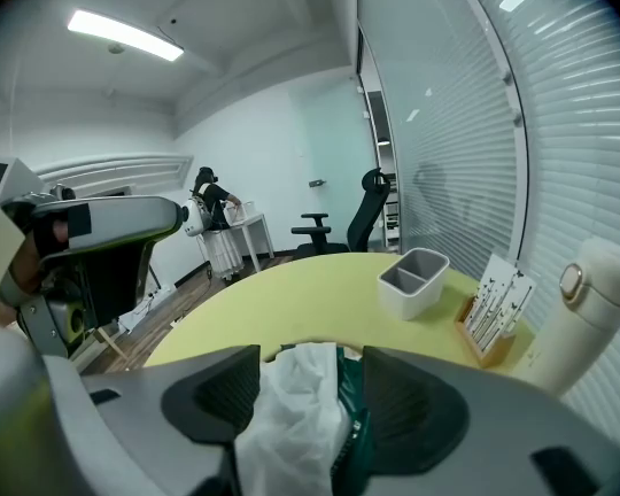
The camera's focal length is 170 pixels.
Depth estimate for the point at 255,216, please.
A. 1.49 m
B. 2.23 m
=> B
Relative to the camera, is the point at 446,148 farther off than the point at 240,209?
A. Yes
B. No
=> B
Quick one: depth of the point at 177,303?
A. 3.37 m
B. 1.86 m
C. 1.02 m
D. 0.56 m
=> B
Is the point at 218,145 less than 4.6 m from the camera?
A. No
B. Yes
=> B
